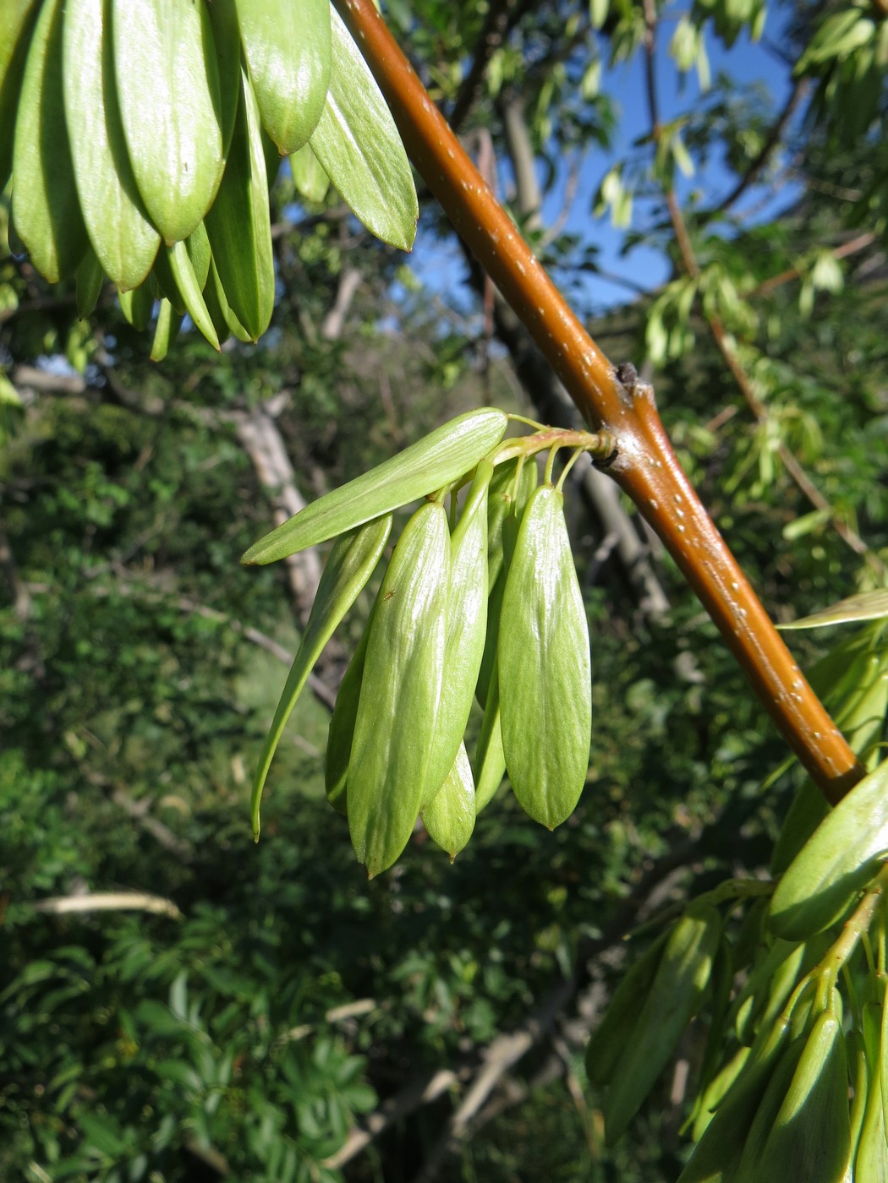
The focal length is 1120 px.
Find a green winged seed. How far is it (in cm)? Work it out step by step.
Location: (402, 691)
Endpoints: (373, 872), (430, 503)
Size in pixels = sqrt((430 - 373)**2 + (872 - 503)**2) = 373 px
Physical size ~ 3.6 cm
Distance = focal length * physical size / size in pixels = 1120 * 3.6 / 373 = 10.8 cm
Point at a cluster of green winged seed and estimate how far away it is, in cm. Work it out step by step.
Location: (449, 638)
Endpoints: (385, 869), (477, 411)
Size in pixels = sqrt((477 - 385)**2 + (869 - 411)**2) = 467 px
Physical size ~ 4.8 cm
Distance = focal length * physical size / size in pixels = 1120 * 4.8 / 467 = 11.5 cm
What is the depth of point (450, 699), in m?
0.110
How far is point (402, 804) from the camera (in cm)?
10.7
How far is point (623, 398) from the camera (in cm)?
13.5
